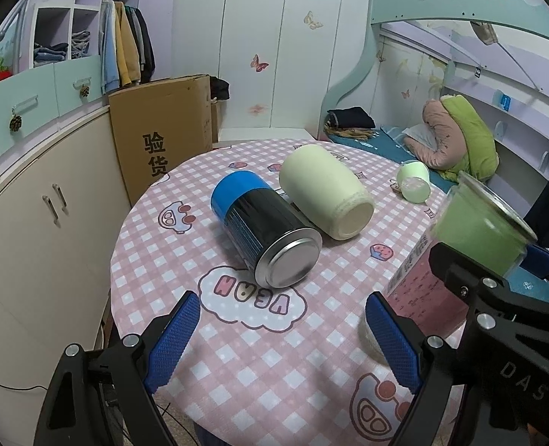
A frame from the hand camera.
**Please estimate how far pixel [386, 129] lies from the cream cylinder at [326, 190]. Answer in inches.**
Roughly 74.0 inches.

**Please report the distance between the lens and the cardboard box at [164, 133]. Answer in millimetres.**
Roughly 904 millimetres.

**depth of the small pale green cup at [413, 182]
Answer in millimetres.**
Roughly 321 millimetres.

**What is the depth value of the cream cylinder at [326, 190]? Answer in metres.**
Roughly 0.229 metres.

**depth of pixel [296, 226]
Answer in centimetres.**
Roughly 17.5 centimetres.

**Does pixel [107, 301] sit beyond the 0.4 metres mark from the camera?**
Yes.

